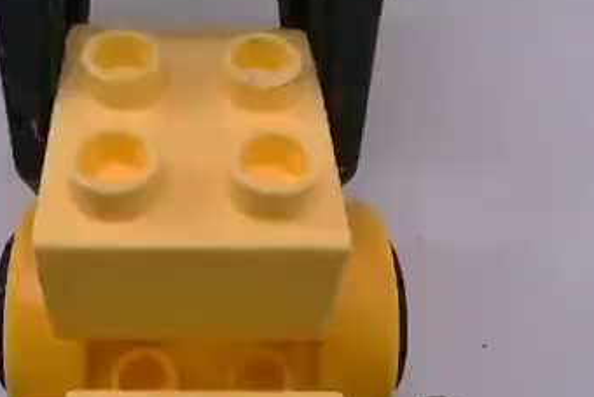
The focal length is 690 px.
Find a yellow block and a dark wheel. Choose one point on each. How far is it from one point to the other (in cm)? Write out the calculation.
Yellow block: at (193, 217), depth ~ 7.1 cm
Dark wheel: at (2, 275), depth ~ 9.8 cm
Offset across the image ~ 2.9 cm
Depth offset = 9.8 - 7.1 = 2.7 cm
Straight-line distance = sqrt(offset across the image**2 + depth offset**2) = sqrt(2.9**2 + 2.7**2) = 4.0 cm
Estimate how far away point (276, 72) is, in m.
0.083
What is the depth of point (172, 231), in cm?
7.0
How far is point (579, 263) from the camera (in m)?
0.136
